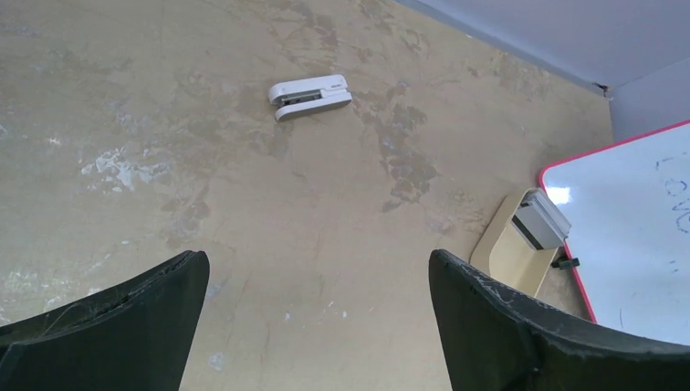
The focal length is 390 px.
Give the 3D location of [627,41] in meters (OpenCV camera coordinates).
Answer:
(0.526, -0.286, 0.731)

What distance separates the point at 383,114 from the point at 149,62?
11.84 inches

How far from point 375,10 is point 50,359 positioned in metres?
0.612

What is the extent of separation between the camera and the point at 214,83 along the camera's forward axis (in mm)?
446

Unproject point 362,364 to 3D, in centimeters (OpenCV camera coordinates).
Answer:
(2.1, 19.9, 46.4)

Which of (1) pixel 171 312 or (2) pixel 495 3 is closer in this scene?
(1) pixel 171 312

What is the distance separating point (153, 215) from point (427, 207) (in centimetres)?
35.1

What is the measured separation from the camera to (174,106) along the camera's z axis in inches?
16.51

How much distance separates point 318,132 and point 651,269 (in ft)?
1.847

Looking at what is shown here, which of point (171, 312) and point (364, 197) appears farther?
point (364, 197)

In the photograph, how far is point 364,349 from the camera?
0.469 meters

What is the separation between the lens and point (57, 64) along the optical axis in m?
0.374

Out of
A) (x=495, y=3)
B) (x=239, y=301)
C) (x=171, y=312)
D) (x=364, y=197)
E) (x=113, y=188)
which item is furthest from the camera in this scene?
(x=495, y=3)

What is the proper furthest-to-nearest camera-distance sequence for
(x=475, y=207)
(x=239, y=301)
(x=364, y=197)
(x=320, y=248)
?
(x=475, y=207), (x=364, y=197), (x=320, y=248), (x=239, y=301)

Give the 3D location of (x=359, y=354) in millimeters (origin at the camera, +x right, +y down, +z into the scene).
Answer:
(16, 188, 464)

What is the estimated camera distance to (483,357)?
96mm

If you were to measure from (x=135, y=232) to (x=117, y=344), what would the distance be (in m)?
0.331

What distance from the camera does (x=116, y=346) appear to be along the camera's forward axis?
0.085 m

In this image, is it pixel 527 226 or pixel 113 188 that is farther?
pixel 527 226

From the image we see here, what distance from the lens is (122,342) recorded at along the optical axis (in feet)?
0.285

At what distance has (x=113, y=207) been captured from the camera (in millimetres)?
373

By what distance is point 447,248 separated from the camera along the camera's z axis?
559 millimetres

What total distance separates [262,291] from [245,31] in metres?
0.313
